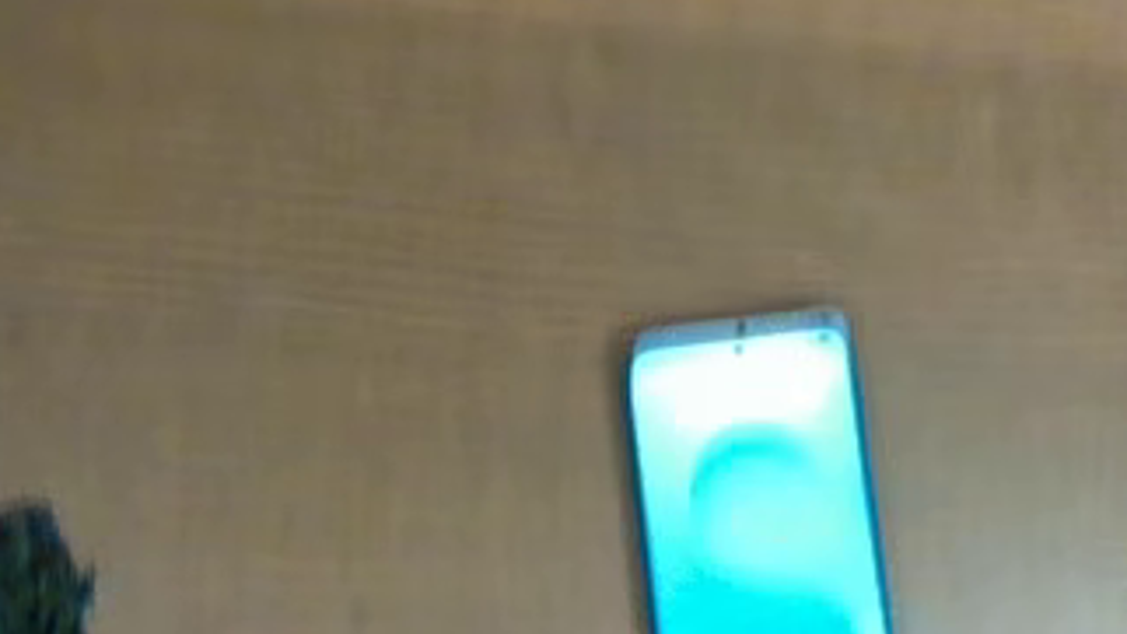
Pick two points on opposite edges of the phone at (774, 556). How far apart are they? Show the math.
True size ≈ 7.3 cm
Edges: (649, 572), (875, 545)
Size in pixels = sqrt((875 - 649)^2 + (572 - 545)^2) = 228 px
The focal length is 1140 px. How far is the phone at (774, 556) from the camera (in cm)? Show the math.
Depth = focal length * true size / size in pixels = 1140 * 7.3 / 228 = 36.5 cm
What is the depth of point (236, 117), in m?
0.355
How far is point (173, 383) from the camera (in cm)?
34.2
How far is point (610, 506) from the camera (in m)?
0.356
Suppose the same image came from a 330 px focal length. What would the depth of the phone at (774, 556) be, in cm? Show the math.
Depth = focal length * true size / size in pixels = 330 * 7.3 / 228 = 10.6 cm
